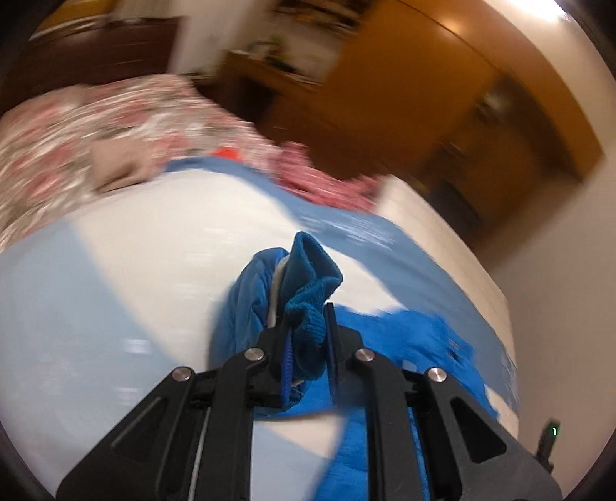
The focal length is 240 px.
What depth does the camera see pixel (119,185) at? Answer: That's 631 millimeters.
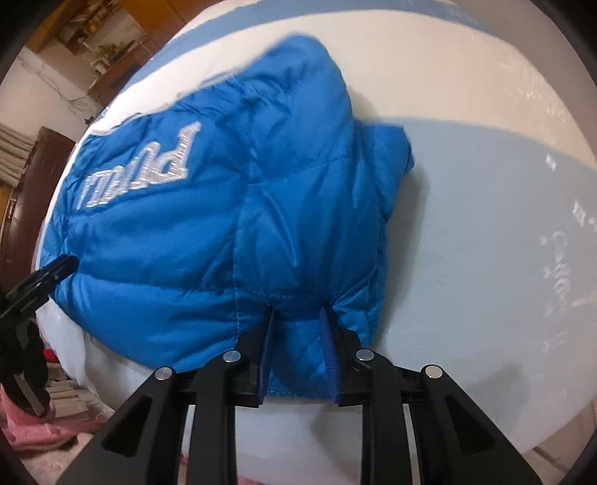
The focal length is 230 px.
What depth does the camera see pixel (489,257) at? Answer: That's 118 millimeters.
